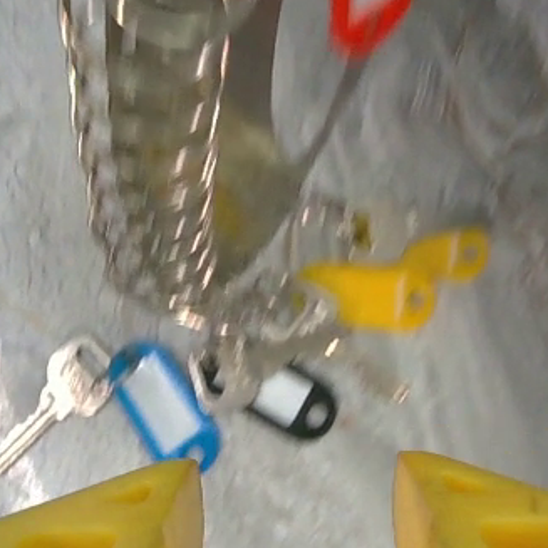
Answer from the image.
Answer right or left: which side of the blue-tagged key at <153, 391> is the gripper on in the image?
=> Right
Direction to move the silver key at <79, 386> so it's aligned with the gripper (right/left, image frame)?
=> Right
